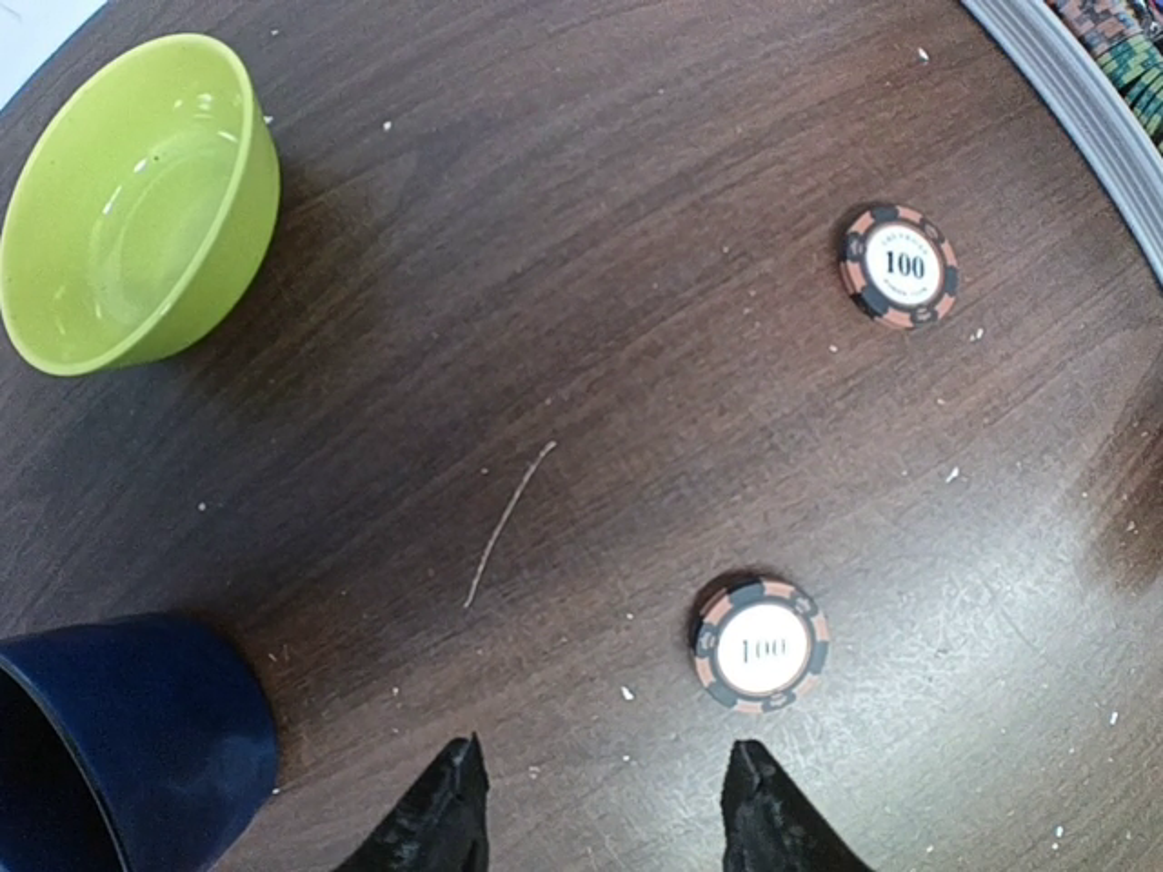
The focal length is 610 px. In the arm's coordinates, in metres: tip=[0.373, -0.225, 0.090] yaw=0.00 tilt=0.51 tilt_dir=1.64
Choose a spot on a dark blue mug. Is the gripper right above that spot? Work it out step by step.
Dark blue mug: at (139, 749)
Where the gripper would land: (613, 657)
Error right in the picture ~ -0.112 m
Error up in the picture ~ -0.018 m
Picture right, in the arm's axes = (cos(yaw), sin(yaw)) = (cos(0.00), sin(0.00)) = (1.000, 0.000)
Picture up, in the arm's axes = (-sin(yaw), cos(yaw)) = (0.000, 1.000)
Move = error right * picture right + error up * picture up = -0.112 * (1.000, 0.000) + (-0.018) * (0.000, 1.000) = (-0.112, -0.018) m
Goal = tip + move = (0.373, -0.225) + (-0.112, -0.018) = (0.261, -0.243) m
Distance to move = sqrt((-0.112)**2 + (-0.018)**2) = 0.113 m
Lined up (within 0.02 m)? 0.113 >= 0.02, so no
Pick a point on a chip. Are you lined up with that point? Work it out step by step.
Chip: at (760, 631)
Where the gripper would land: (613, 657)
Error right in the picture ~ 0.042 m
Error up in the picture ~ 0.009 m
Picture right, in the arm's axes = (cos(yaw), sin(yaw)) = (cos(0.00), sin(0.00)) = (1.000, 0.000)
Picture up, in the arm's axes = (-sin(yaw), cos(yaw)) = (0.000, 1.000)
Move = error right * picture right + error up * picture up = 0.042 * (1.000, 0.000) + 0.009 * (0.000, 1.000) = (0.042, 0.009) m
Goal = tip + move = (0.373, -0.225) + (0.042, 0.009) = (0.415, -0.216) m
Distance to move = sqrt(0.042**2 + 0.009**2) = 0.043 m
Lined up (within 0.02 m)? 0.043 >= 0.02, so no
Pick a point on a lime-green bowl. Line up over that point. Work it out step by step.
Lime-green bowl: at (139, 226)
Where the gripper would land: (613, 657)
Error right in the picture ~ -0.174 m
Error up in the picture ~ 0.142 m
Picture right, in the arm's axes = (cos(yaw), sin(yaw)) = (cos(0.00), sin(0.00)) = (1.000, 0.000)
Picture up, in the arm's axes = (-sin(yaw), cos(yaw)) = (0.000, 1.000)
Move = error right * picture right + error up * picture up = -0.174 * (1.000, 0.000) + 0.142 * (0.000, 1.000) = (-0.174, 0.142) m
Goal = tip + move = (0.373, -0.225) + (-0.174, 0.142) = (0.199, -0.083) m
Distance to move = sqrt((-0.174)**2 + 0.142**2) = 0.225 m
Lined up before moving (within 0.02 m)? 0.225 >= 0.02, so no
